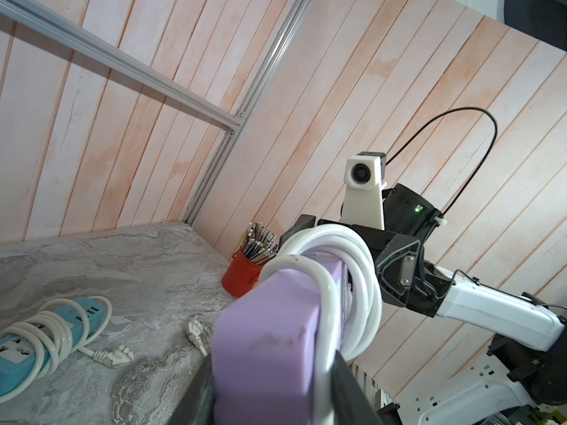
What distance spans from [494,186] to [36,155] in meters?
1.003

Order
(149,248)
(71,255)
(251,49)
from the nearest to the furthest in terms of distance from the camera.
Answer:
(71,255) → (149,248) → (251,49)

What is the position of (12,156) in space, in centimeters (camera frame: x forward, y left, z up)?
(41.2, 44.7, 8.8)

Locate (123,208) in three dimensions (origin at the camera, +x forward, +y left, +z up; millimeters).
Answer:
(669, 425, 9)

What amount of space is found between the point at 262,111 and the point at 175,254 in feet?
1.639

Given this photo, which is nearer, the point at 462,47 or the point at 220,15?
the point at 220,15

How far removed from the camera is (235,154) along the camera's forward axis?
0.883 m

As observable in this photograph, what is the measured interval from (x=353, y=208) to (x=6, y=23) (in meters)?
0.504

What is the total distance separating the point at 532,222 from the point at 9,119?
1.076 m

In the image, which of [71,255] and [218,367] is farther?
[71,255]

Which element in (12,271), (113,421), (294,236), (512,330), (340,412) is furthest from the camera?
(12,271)

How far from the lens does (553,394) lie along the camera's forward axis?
1.240ft

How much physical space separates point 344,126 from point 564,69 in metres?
0.502

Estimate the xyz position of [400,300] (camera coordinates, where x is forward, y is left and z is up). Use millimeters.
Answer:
(276, -124, -88)

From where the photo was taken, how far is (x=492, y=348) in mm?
448

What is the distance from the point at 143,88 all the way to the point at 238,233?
50.6 centimetres

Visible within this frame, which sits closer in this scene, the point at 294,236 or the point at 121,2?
the point at 294,236

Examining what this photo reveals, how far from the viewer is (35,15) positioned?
0.327 m

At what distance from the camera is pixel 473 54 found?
2.226 feet

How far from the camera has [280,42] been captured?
78.8cm

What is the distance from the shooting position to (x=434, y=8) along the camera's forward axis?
0.697m

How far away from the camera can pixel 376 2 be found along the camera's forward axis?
2.406ft

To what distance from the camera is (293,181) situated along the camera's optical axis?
0.842 metres
